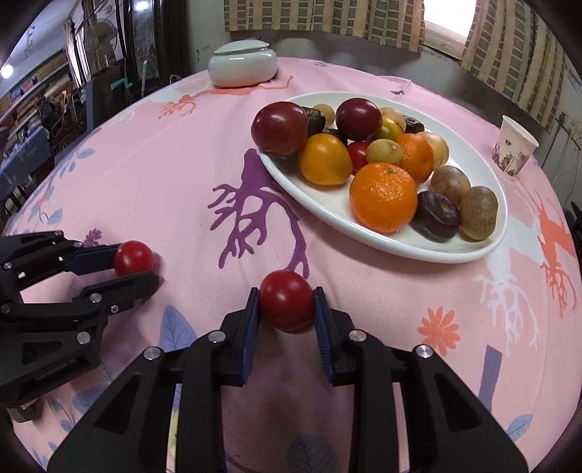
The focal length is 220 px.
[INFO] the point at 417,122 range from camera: 0.21 m.
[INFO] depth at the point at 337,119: 0.17 m.
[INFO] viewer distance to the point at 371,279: 0.13 m.
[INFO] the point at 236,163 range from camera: 0.19 m.
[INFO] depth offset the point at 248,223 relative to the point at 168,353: 0.08 m.
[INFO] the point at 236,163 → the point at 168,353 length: 0.17 m.
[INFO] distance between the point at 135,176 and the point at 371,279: 0.24 m.
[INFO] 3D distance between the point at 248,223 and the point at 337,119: 0.11 m.
